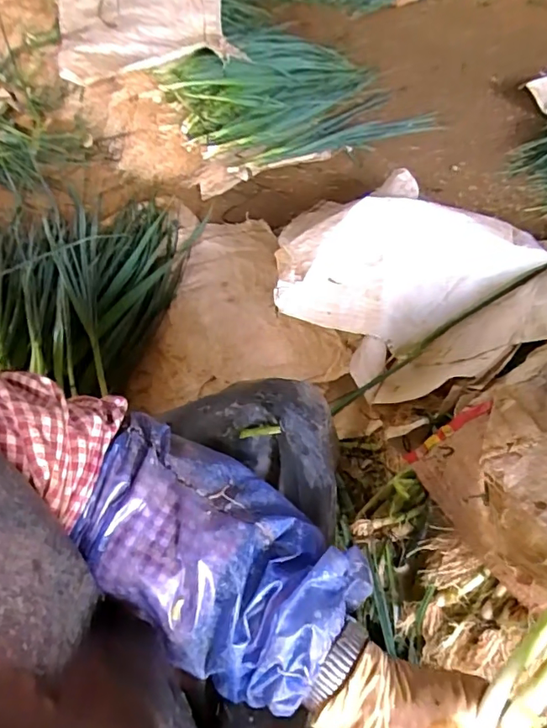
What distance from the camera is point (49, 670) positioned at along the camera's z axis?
21.5cm

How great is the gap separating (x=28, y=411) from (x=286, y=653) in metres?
0.20

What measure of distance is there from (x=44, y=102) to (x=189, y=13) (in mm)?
542

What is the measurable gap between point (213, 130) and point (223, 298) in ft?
2.15

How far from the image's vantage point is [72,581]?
0.25 metres

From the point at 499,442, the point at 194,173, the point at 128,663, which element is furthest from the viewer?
the point at 194,173

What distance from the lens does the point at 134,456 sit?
1.063ft

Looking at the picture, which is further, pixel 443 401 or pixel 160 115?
pixel 160 115

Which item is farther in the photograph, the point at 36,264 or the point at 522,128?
the point at 522,128

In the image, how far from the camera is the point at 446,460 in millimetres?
597

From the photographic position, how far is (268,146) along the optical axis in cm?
138.8

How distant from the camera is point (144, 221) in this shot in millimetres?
1225

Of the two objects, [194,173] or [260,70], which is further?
[260,70]

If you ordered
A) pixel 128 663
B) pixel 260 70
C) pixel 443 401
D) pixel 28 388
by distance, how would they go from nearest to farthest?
pixel 128 663 → pixel 28 388 → pixel 443 401 → pixel 260 70

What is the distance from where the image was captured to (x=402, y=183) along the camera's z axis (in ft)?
3.59

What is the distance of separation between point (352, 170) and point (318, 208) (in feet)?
0.76

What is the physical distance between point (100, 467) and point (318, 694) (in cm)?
19.0

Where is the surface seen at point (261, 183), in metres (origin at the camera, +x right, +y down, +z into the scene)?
(-0.031, -0.486, 1.351)

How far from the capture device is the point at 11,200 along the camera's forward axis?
4.354 feet

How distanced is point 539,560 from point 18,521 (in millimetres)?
473

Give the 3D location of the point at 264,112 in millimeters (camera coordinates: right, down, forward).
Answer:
(-26, -730, 1461)

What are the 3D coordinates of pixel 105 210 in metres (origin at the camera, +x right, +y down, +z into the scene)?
(-0.427, -0.391, 1.286)

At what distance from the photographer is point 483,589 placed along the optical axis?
492 millimetres
